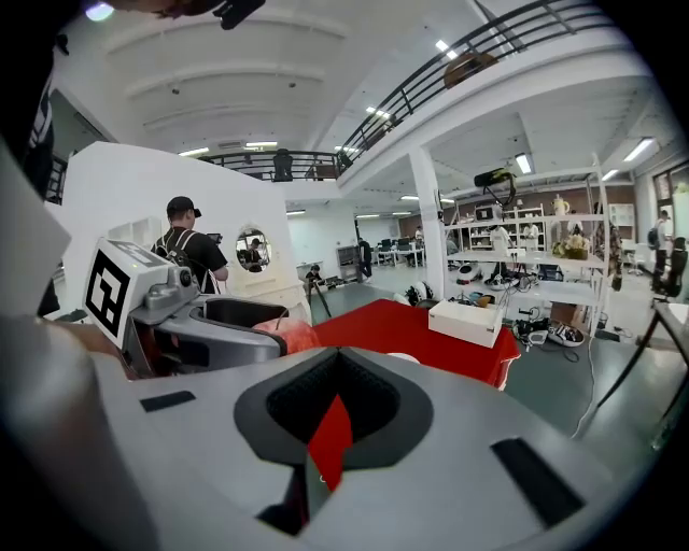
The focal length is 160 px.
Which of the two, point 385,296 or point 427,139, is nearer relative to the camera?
point 427,139

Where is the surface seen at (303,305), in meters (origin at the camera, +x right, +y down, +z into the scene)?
(-0.476, 0.416, 1.906)

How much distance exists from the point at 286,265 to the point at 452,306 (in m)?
2.008

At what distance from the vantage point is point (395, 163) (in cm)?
238.4

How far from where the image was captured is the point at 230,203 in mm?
1753

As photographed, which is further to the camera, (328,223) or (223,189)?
(328,223)

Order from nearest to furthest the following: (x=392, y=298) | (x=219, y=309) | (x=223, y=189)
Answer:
(x=219, y=309) → (x=223, y=189) → (x=392, y=298)

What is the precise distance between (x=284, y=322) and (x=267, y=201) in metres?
2.322

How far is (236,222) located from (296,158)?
2.907 m

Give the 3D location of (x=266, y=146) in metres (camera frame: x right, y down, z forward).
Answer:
(-3.033, -4.931, 5.231)

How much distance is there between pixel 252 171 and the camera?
11.362 ft

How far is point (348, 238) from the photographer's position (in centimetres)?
544.1

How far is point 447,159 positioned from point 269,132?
20.230 ft

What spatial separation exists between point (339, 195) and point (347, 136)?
3.700 meters

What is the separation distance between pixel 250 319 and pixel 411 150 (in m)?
2.825

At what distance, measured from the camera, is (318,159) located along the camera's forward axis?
12.853ft

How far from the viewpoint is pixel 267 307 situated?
18.3 centimetres

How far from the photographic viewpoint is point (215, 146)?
169.76 inches

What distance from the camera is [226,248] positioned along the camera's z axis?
174.8 centimetres

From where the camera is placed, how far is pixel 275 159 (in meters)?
3.448

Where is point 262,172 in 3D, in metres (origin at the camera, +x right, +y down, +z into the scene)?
(-1.963, -2.390, 3.398)

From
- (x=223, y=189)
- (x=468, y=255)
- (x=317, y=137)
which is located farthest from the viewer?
(x=317, y=137)
